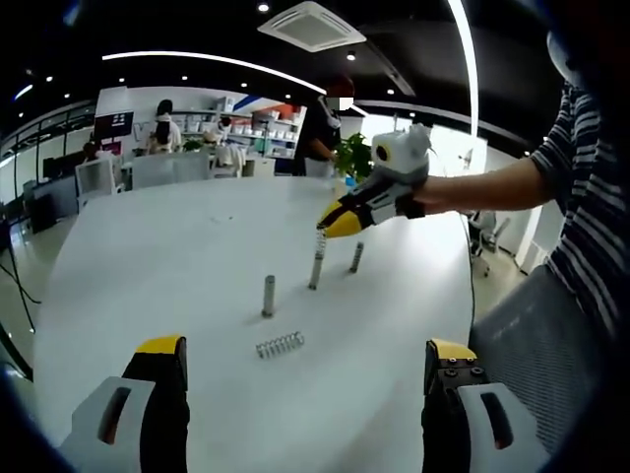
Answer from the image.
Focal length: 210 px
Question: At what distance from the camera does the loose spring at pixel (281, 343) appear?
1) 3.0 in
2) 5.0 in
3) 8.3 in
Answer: 3

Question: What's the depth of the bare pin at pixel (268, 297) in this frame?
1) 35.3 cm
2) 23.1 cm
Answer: 2

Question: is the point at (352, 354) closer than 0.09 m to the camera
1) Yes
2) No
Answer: 2

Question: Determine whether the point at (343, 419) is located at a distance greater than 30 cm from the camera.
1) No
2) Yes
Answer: 1

